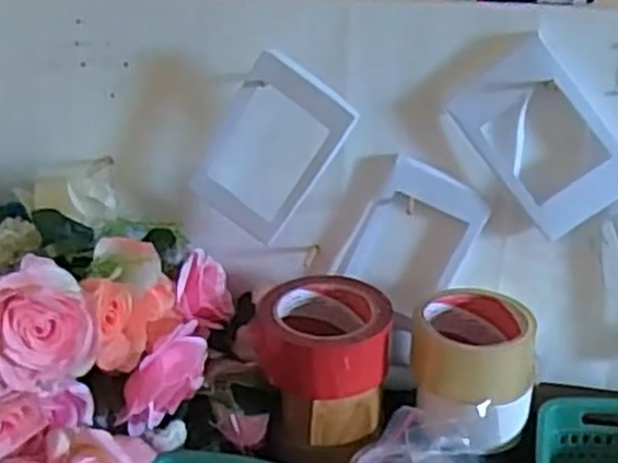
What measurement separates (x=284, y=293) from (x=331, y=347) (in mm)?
79

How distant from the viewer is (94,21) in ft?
2.194

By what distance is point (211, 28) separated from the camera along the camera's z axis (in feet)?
2.192

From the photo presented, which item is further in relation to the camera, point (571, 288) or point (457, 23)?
point (571, 288)

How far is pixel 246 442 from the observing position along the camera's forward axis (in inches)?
26.22

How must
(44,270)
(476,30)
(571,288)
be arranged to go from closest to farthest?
(44,270) → (476,30) → (571,288)

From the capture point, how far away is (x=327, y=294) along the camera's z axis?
689 millimetres

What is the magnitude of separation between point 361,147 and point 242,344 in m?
0.195

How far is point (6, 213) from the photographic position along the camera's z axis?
69.9cm

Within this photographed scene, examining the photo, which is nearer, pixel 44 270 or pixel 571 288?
pixel 44 270

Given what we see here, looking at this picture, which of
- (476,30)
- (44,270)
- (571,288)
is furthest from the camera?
(571,288)

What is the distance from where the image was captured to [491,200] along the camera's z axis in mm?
665

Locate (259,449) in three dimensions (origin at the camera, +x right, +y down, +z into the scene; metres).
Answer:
(-0.041, 0.183, 0.688)

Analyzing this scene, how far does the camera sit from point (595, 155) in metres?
0.628

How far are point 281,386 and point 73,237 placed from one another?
20.5 cm

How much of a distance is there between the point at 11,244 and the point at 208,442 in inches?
9.09

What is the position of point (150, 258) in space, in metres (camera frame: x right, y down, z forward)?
(-0.117, 0.020, 0.605)

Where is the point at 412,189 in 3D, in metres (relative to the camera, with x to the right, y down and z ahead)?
(0.085, -0.035, 0.673)

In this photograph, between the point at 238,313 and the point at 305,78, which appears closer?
the point at 305,78

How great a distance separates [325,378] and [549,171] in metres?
0.238

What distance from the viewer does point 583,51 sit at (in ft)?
2.007

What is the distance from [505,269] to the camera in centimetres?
69.2

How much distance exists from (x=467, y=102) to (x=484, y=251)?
12.8cm
